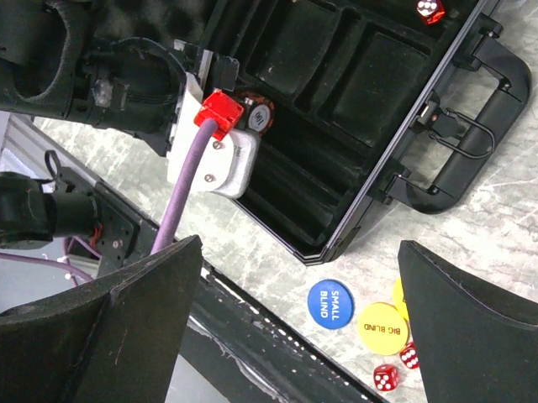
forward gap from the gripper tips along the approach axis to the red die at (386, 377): 0.6 centimeters
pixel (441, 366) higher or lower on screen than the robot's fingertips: lower
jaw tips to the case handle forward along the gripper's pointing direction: 11.1 centimeters
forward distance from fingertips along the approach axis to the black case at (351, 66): 23.8 centimeters
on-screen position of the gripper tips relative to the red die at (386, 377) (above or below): above
